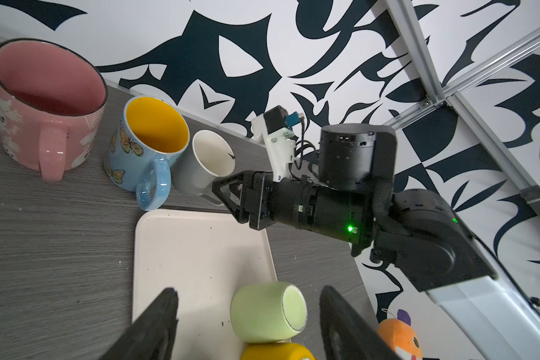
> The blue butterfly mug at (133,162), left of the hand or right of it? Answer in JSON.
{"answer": "left"}
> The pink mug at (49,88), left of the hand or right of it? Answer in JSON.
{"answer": "left"}
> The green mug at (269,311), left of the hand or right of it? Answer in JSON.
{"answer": "right"}
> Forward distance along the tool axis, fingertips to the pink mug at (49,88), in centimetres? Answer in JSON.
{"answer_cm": 19.8}
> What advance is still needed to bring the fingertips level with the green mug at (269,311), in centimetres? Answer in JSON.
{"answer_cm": 12.7}
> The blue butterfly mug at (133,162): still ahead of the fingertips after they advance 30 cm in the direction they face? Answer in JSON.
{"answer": false}
